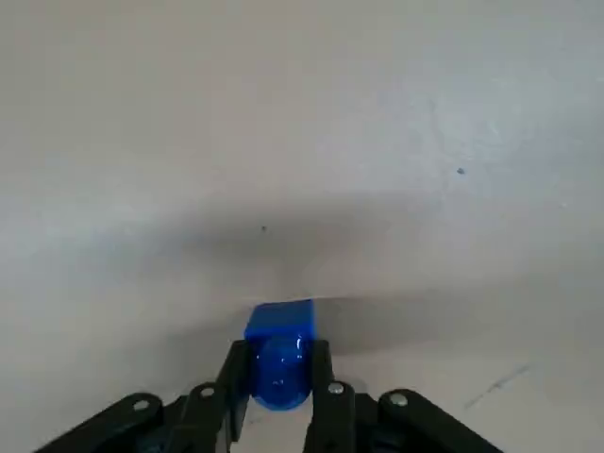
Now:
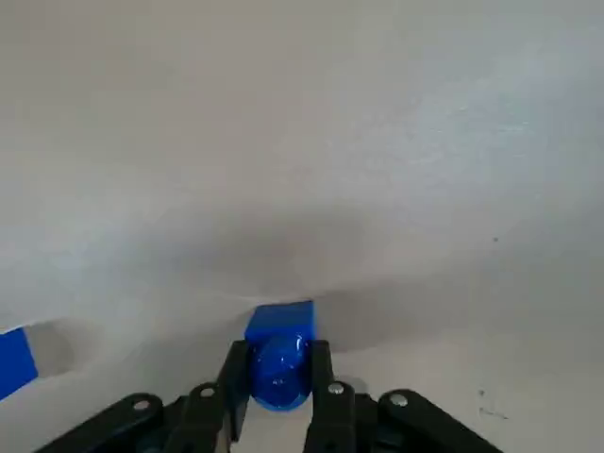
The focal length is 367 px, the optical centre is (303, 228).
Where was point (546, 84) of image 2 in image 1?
[316, 80]
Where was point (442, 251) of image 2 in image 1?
[214, 234]
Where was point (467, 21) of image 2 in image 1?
[245, 14]
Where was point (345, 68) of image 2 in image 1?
[134, 53]
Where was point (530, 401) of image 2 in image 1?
hidden
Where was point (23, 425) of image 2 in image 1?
out of view
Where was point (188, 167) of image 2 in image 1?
out of view
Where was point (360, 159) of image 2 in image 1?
[143, 140]
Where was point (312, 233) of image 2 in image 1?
[100, 207]
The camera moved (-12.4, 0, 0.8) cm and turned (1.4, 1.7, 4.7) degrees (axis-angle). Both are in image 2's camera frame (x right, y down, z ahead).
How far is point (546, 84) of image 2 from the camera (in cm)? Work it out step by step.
Same point in image 1: (316, 80)
Lens distortion: small
Corrected for the turn = (316, 80) rotated by (-1.4, -1.7, -4.7) degrees = (293, 90)
Disparity in x = 293 − 546 = -253 px
Pixels from centre = 293 − 303 = -10 px
Depth = (focal length × move right − pixels from centre × move ahead) ÷ disparity = (367 × (-12.4) − (-10) × 0.8) ÷ (-253) = (-4550.8 − (-8)) ÷ (-253) = -4542.8 ÷ (-253) = 18.0 cm
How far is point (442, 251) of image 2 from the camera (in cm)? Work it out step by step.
Same point in image 1: (214, 234)
Lens distortion: small
Corrected for the turn = (214, 234) rotated by (-1.4, -1.7, -4.7) degrees = (203, 251)
Disparity in x = 203 − 442 = -239 px
Pixels from centre = 203 − 303 = -100 px
Depth = (focal length × move right − pixels from centre × move ahead) ÷ disparity = (367 × (-12.4) − (-100) × 0.8) ÷ (-239) = (-4550.8 − (-80)) ÷ (-239) = -4470.8 ÷ (-239) = 18.7 cm
